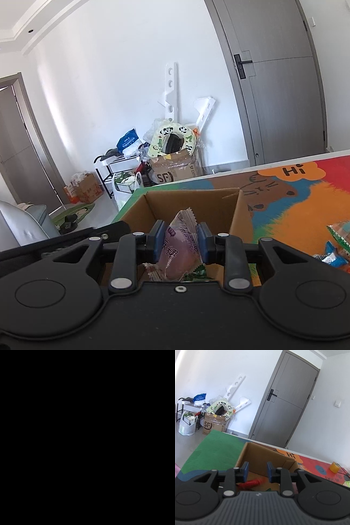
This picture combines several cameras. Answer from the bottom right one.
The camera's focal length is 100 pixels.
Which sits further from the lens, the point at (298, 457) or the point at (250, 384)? the point at (250, 384)
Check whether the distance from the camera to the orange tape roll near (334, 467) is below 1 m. yes
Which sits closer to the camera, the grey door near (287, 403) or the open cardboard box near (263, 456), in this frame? the open cardboard box
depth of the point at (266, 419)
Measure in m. 1.869 m
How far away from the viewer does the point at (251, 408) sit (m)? 1.751 m
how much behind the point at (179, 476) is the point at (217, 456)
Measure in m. 0.132 m
